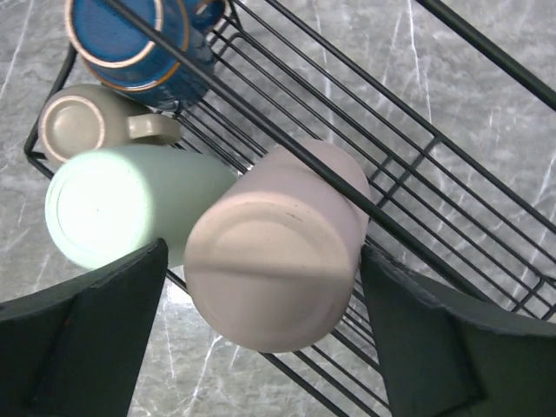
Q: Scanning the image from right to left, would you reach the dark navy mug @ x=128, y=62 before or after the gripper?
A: after
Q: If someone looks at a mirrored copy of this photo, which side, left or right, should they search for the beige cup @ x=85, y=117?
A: right
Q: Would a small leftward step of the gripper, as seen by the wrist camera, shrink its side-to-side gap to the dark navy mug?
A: yes
